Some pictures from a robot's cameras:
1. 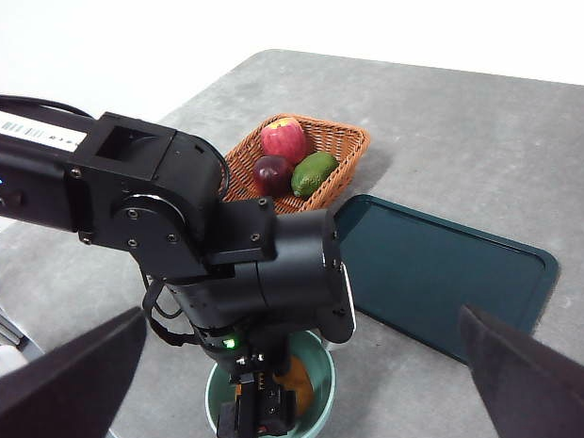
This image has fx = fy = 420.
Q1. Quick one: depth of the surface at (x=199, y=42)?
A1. About 101.7 centimetres

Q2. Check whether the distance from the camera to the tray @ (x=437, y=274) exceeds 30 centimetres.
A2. Yep

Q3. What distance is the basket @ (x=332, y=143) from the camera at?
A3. About 64.0 centimetres

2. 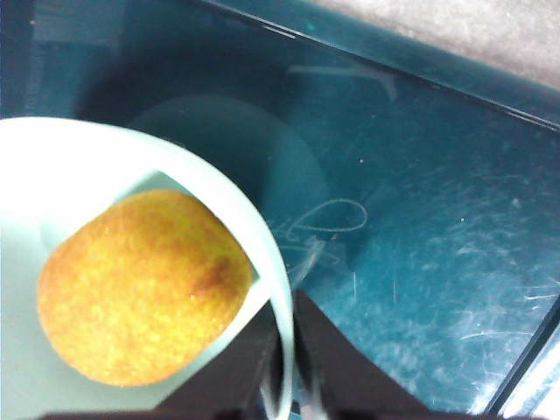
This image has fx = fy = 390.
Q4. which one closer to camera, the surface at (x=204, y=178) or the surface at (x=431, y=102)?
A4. The surface at (x=204, y=178)

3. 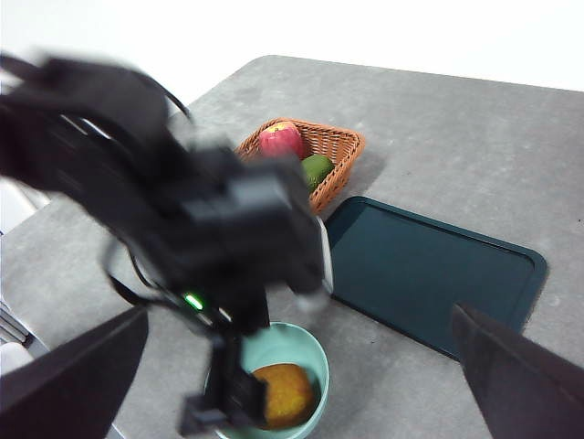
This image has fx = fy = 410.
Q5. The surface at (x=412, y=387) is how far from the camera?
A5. About 40.3 centimetres

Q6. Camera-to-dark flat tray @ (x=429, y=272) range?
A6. About 48.6 centimetres

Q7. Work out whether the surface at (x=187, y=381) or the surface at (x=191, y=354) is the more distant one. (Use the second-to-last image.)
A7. The surface at (x=191, y=354)

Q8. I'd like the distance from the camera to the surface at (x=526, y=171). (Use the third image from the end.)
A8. About 56.5 centimetres

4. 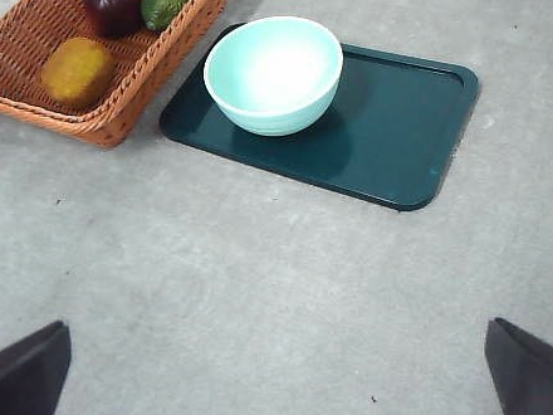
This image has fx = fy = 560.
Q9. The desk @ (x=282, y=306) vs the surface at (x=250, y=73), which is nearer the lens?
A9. The desk @ (x=282, y=306)

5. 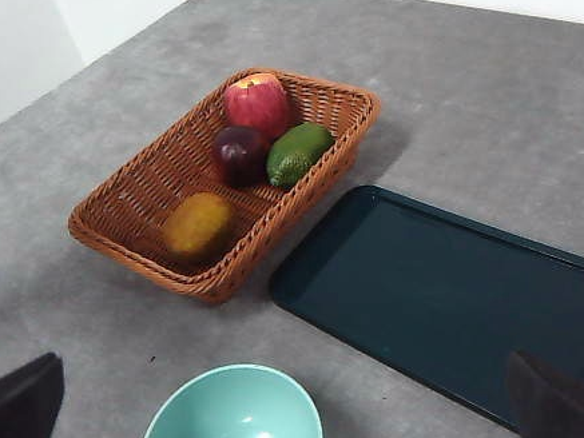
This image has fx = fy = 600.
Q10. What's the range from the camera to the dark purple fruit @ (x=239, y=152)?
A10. About 58.8 centimetres

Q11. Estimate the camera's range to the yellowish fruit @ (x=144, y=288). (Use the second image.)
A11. About 10.9 centimetres

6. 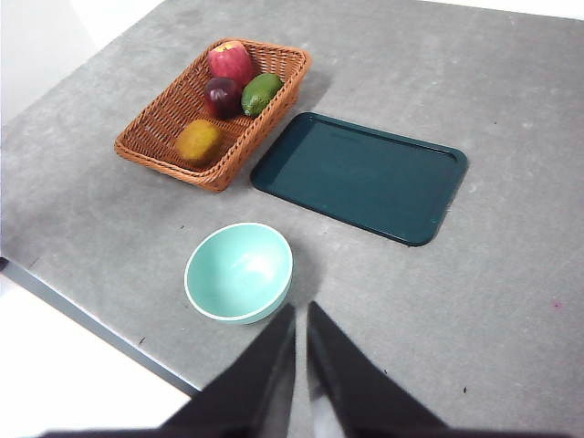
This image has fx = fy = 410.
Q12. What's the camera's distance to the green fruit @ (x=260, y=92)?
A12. About 61.2 centimetres

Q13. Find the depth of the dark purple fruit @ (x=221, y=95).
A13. About 62.0 centimetres

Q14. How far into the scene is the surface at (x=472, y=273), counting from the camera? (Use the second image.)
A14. About 14.0 centimetres

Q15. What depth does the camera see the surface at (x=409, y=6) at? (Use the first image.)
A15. About 76.6 centimetres

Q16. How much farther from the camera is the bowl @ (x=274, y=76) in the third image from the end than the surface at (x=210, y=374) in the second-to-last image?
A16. 9.9 centimetres

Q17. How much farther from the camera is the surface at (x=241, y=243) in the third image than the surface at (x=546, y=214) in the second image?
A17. 9.8 centimetres

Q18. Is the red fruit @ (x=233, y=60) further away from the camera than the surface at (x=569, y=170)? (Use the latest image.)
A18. Yep

